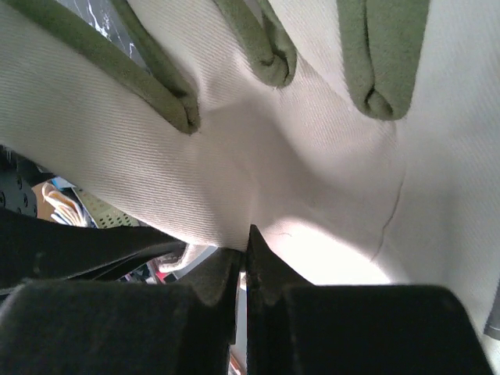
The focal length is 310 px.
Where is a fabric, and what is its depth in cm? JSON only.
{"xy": [380, 31], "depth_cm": 6.6}
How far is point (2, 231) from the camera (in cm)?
8.0
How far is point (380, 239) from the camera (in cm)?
11.9
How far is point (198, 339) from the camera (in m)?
0.038
